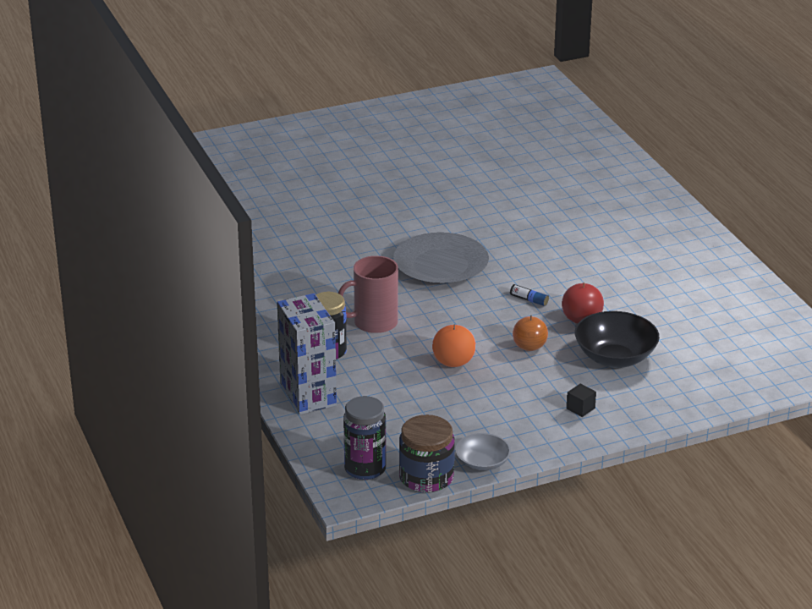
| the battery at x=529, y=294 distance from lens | 3.56 m |
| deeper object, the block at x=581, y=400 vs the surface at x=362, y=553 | the surface at x=362, y=553 |
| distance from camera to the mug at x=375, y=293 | 3.44 m |
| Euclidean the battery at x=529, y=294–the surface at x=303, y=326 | 0.53 m |
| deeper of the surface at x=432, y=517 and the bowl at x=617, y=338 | the surface at x=432, y=517 |
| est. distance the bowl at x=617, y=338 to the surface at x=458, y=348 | 0.30 m |
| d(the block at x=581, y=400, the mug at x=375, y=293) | 0.43 m |
